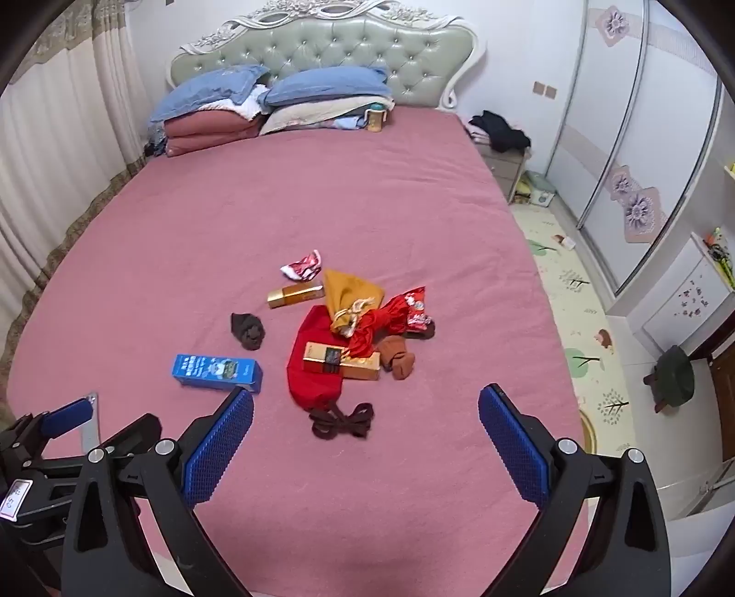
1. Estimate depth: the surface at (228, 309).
Approximately 551 millimetres.
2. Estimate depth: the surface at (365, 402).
Approximately 443 millimetres.
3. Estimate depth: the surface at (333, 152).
Approximately 1004 millimetres.
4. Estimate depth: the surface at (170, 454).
Approximately 63 millimetres.
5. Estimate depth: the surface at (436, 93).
Approximately 1311 millimetres.
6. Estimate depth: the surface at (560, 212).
Approximately 1594 millimetres.
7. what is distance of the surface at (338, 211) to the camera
Approximately 747 millimetres.
